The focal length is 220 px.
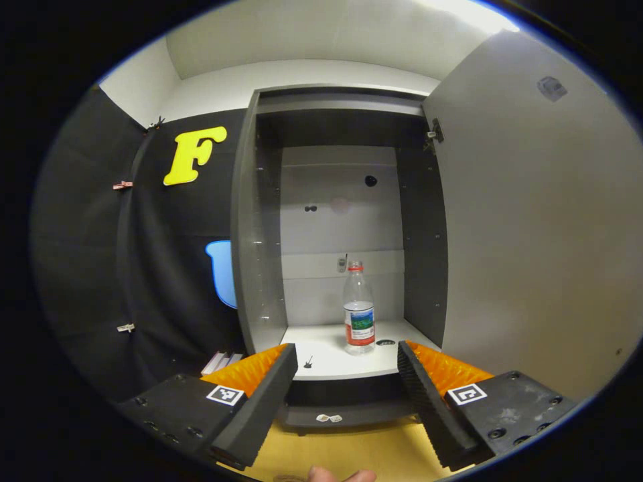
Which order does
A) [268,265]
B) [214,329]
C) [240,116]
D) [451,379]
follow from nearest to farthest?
[451,379]
[268,265]
[214,329]
[240,116]

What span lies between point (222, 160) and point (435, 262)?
0.87 metres

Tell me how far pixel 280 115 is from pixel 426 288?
53.7 centimetres

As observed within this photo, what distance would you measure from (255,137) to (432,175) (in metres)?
0.36

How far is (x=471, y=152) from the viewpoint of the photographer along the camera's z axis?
229mm

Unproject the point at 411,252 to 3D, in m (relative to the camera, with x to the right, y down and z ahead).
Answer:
(0.233, 0.035, 0.520)

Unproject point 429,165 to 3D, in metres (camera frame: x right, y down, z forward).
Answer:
(0.224, -0.184, 0.385)

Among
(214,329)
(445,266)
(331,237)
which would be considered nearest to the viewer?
(445,266)

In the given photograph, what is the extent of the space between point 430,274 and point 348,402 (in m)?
0.43

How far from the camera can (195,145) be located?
75.9 centimetres

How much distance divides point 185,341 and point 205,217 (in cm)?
58.9

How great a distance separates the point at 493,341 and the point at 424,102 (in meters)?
0.52

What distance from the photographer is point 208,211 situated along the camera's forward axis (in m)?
0.74

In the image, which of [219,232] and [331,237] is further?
[219,232]

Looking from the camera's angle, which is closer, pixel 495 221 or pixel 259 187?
pixel 495 221

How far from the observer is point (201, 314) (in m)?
0.69

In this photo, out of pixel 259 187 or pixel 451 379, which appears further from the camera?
pixel 259 187

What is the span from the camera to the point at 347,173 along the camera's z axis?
60.3 cm

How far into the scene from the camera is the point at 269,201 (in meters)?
0.48

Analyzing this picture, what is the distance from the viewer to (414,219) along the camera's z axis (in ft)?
1.60

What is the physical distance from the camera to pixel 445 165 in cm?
30.9

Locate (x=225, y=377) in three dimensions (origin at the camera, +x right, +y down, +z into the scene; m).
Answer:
(-0.058, 0.086, 0.089)

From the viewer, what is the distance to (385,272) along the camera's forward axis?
0.58 metres
